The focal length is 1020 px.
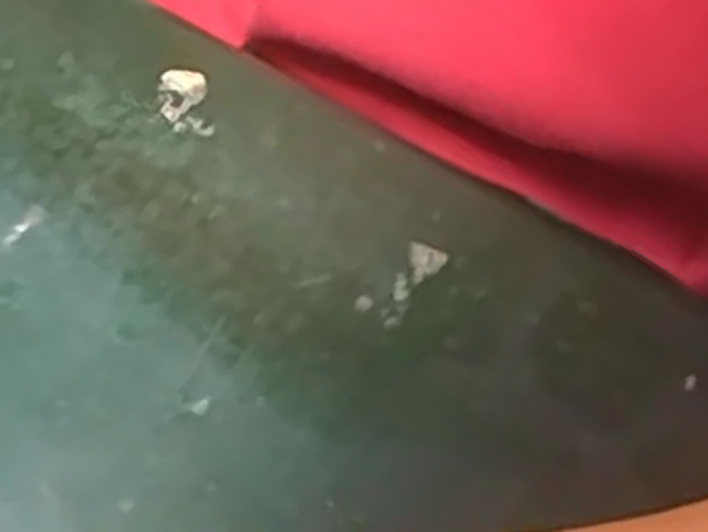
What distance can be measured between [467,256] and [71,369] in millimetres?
107

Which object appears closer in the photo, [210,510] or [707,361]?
[210,510]

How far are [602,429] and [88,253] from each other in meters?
0.135

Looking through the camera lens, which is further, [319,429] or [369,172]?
[369,172]

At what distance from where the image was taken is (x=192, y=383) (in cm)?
24.5

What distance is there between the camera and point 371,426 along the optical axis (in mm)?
244

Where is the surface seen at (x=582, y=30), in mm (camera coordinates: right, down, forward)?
(59, -63, 282)

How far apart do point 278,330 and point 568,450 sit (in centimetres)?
7.5

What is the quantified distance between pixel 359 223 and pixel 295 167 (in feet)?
0.081

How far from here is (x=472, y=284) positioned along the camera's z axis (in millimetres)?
271

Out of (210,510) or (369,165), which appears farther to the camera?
(369,165)

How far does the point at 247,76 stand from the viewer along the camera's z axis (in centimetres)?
29.8

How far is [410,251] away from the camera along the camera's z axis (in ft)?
0.898

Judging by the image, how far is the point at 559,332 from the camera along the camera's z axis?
26.7 cm

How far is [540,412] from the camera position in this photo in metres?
0.253

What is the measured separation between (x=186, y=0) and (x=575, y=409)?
0.263 m

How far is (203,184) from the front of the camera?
275mm

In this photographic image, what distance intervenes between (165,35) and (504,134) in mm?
111

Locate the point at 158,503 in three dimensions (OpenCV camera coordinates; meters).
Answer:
(-0.045, 0.054, 0.228)

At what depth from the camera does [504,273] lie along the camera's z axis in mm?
273

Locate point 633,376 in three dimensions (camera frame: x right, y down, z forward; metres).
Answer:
(0.068, 0.028, 0.263)
